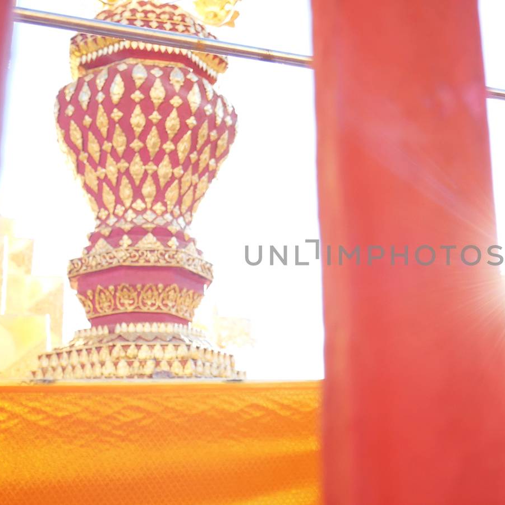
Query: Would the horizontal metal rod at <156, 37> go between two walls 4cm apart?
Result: Yes
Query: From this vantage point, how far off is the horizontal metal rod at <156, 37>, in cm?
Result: 168
